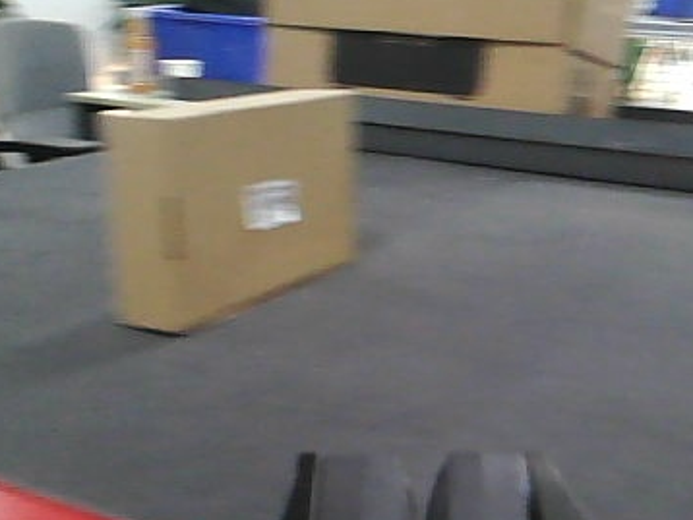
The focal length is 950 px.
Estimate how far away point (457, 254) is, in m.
0.823
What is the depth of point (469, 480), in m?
0.106
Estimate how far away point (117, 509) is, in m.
0.433
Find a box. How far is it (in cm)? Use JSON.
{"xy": [231, 190], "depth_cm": 64.8}
